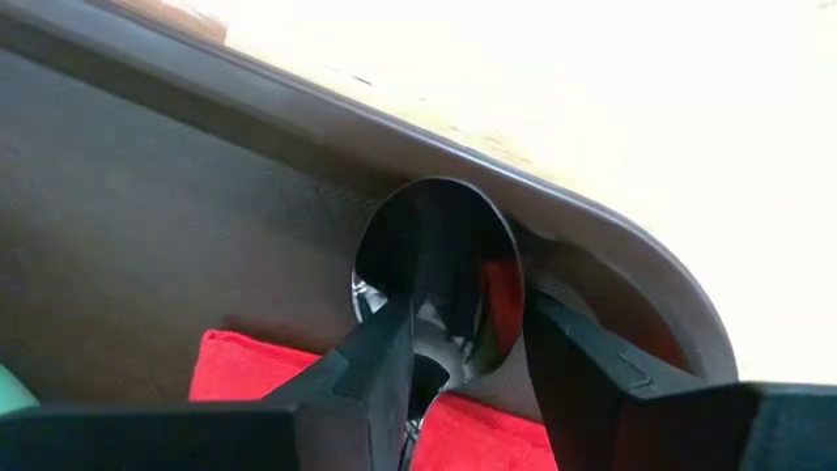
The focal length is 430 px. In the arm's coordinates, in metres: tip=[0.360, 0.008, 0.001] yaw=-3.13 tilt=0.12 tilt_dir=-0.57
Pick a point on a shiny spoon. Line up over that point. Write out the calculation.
Shiny spoon: pixel (438, 267)
Going straight down, the gripper lands at: (469, 311)
Offset right in the image: about -0.008 m
Offset up in the image: about 0.015 m
Image right, in the arm's axes = (cos(yaw), sin(yaw)) = (cos(-3.13), sin(-3.13)) = (-1.000, -0.012)
Image up, in the arm's axes = (-sin(yaw), cos(yaw)) = (0.012, -1.000)
Move = offset right * image right + offset up * image up = -0.008 * (-1.000, -0.012) + 0.015 * (0.012, -1.000) = (0.008, -0.015) m
Target = tip + move = (0.360, 0.008) + (0.008, -0.015) = (0.368, -0.007) m
Distance to move = sqrt(0.008^2 + (-0.015)^2) = 0.017 m
Lined up before moving (within 0.02 m)? 0.017 < 0.02, so yes
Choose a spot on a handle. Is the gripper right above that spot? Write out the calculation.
Handle: pixel (421, 343)
Going straight down, the gripper lands at: (469, 311)
Offset right in the image: about -0.011 m
Offset up in the image: about -0.004 m
Image right, in the arm's axes = (cos(yaw), sin(yaw)) = (cos(-3.13), sin(-3.13)) = (-1.000, -0.012)
Image up, in the arm's axes = (-sin(yaw), cos(yaw)) = (0.012, -1.000)
Move = offset right * image right + offset up * image up = -0.011 * (-1.000, -0.012) + (-0.004) * (0.012, -1.000) = (0.011, 0.004) m
Target = tip + move = (0.360, 0.008) + (0.011, 0.004) = (0.371, 0.012) m
Distance to move = sqrt(0.011^2 + 0.004^2) = 0.012 m
Lined up (within 0.02 m)? 0.012 < 0.02, so yes
